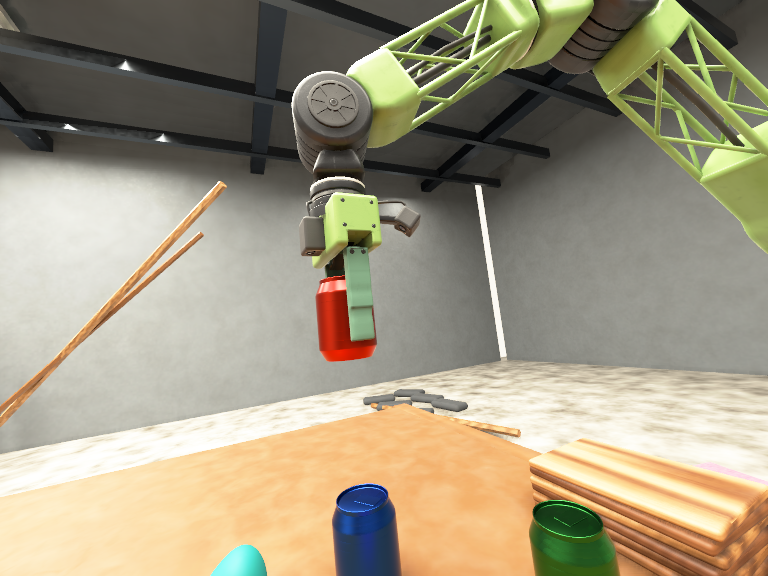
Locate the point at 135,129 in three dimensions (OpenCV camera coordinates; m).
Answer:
(-3.654, -2.331, 4.595)

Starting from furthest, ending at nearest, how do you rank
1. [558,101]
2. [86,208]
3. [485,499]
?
1. [558,101]
2. [86,208]
3. [485,499]

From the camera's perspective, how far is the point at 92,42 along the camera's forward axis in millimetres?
3692

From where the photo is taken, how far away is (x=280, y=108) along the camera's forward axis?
5.065 meters

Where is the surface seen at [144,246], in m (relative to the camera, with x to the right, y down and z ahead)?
(-3.864, -0.670, 5.042)

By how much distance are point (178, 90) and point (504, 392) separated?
6407 millimetres

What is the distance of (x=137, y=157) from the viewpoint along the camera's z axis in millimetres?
5198

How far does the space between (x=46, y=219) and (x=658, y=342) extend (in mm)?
9527

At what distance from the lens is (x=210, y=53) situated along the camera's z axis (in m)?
3.986

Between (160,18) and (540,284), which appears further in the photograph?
(540,284)

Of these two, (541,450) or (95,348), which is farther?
(95,348)

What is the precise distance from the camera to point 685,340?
4.673m

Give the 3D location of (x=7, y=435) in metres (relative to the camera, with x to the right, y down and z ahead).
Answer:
(-4.930, 1.931, 4.091)

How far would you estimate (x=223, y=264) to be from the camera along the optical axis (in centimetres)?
548.1

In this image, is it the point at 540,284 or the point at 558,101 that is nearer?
the point at 558,101

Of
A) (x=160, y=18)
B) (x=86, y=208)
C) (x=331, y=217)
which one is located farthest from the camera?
(x=86, y=208)

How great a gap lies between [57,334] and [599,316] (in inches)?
343.68

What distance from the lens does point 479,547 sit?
0.340 metres

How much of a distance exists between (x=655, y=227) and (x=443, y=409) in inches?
175.22

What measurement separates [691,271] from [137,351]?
8.378 metres

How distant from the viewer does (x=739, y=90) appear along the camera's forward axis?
4078mm

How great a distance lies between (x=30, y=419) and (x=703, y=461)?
23.708ft

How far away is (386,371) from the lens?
642.9 cm
